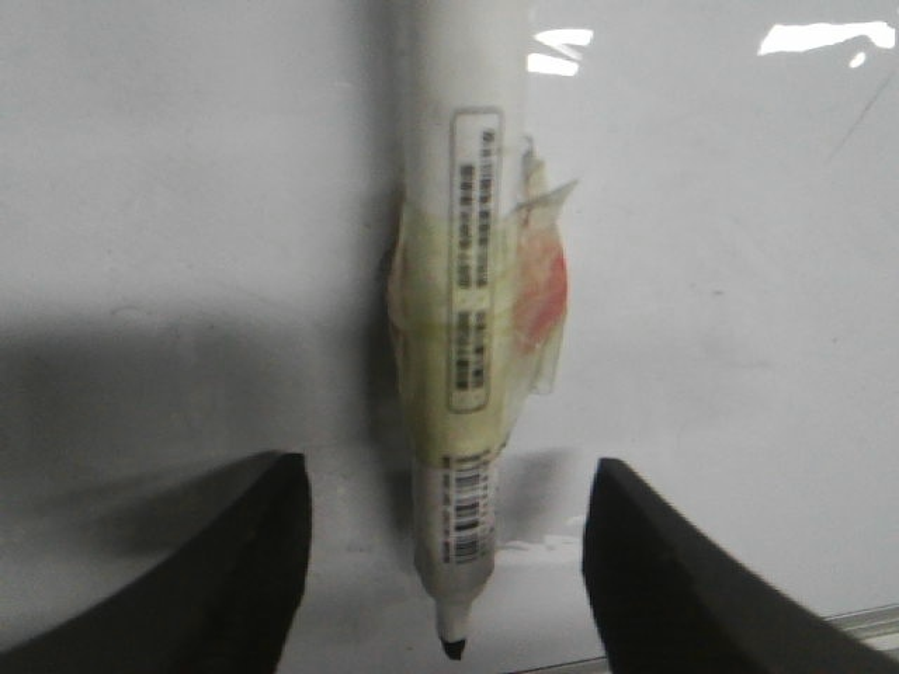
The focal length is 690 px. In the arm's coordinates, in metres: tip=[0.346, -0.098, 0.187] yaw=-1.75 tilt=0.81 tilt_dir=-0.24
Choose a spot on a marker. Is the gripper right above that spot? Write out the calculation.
Marker: at (469, 343)
Where the gripper would land: (448, 505)
Gap right in the picture ~ 0.000 m
Gap up in the picture ~ 0.017 m
Picture right, in the arm's axes = (cos(yaw), sin(yaw)) = (cos(-1.75), sin(-1.75)) = (-0.178, -0.984)
Picture up, in the arm's axes = (-sin(yaw), cos(yaw)) = (0.984, -0.178)
Move = gap right * picture right + gap up * picture up = 0.000 * (-0.178, -0.984) + 0.017 * (0.984, -0.178) = (0.017, -0.003) m
Target = tip + move = (0.346, -0.098) + (0.017, -0.003) = (0.363, -0.101) m
Length of the move = sqrt(0.017**2 + (-0.003)**2) = 0.017 m
Lined up (within 0.02 m)? 0.017 < 0.02, so yes
